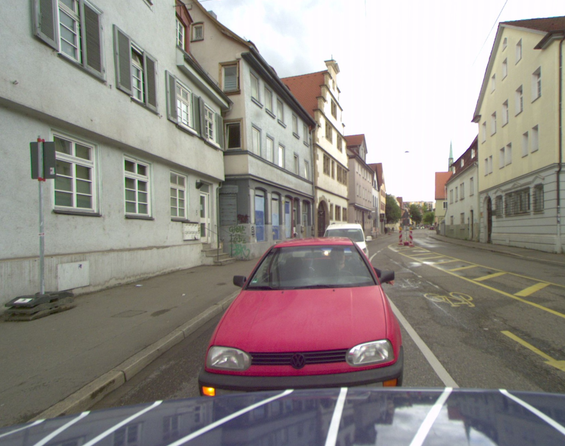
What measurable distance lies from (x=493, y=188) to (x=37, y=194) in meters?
25.3

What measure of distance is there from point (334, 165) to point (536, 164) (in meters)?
16.9

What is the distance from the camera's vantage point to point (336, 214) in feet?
95.2

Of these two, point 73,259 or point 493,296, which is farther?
point 73,259

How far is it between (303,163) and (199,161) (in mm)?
10763

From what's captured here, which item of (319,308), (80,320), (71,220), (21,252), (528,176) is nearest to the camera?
(319,308)

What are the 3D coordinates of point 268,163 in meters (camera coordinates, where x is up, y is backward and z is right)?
(3.15, -16.97, -0.53)

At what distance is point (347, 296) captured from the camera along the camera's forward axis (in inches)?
129

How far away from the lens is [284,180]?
61.4 ft

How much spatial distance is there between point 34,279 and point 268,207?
35.7ft

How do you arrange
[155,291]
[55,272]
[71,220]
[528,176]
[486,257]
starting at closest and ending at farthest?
[55,272] < [71,220] < [155,291] < [486,257] < [528,176]

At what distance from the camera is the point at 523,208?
16413mm

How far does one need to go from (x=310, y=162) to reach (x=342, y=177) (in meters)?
8.81

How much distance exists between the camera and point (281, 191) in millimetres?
18231

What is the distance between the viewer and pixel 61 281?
7.14 m

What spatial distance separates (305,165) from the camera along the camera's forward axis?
22.5 meters

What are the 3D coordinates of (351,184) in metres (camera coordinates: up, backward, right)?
(4.65, -36.75, 8.62)

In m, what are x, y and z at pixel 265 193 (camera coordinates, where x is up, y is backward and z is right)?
(1.51, -16.56, -0.68)

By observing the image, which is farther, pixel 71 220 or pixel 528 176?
pixel 528 176

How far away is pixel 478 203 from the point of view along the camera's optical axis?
24.8 meters

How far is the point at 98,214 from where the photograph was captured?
27.3 feet

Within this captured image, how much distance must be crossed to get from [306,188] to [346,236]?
10.2 meters

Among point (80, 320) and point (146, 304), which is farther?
point (146, 304)
